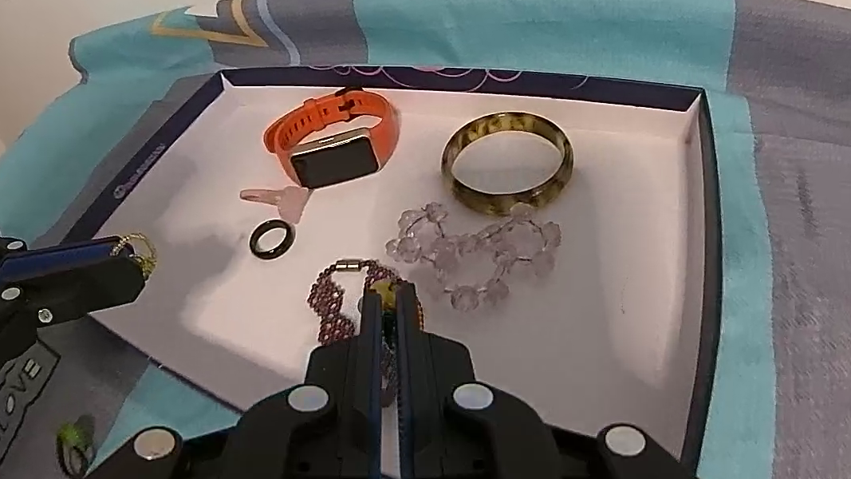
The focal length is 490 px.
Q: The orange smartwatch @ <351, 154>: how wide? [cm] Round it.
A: I'd estimate 6 cm.
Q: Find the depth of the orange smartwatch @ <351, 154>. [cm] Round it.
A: About 24 cm from the camera.
